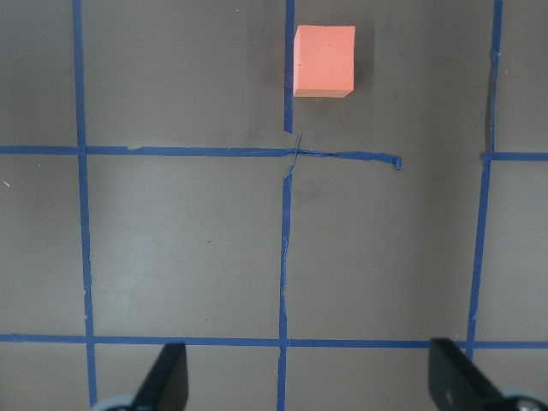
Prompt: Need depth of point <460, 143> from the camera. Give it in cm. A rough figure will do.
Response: I'd estimate 47 cm.

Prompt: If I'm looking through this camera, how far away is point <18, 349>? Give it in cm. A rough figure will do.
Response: Depth: 51 cm.

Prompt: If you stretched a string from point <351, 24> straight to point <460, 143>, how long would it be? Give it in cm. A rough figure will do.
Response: Estimated: 19 cm.

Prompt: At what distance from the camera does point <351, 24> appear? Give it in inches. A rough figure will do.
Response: Approximately 18 in.

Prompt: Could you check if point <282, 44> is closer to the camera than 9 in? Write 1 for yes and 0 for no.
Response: 0

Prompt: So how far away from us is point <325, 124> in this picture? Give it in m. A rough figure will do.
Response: 0.47 m.

